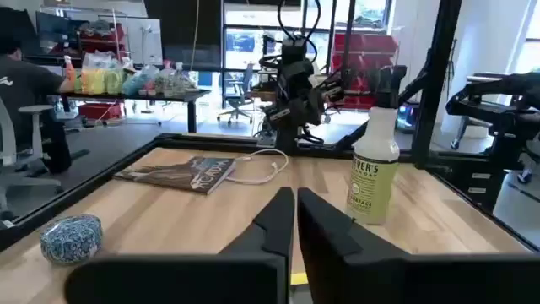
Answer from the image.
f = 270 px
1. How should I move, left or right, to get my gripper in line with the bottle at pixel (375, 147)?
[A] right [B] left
A
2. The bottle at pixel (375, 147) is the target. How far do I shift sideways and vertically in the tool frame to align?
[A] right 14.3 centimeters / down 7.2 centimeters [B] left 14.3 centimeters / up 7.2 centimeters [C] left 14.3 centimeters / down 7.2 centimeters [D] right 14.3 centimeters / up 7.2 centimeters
A
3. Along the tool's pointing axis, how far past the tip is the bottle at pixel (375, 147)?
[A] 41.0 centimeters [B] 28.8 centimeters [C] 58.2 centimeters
B
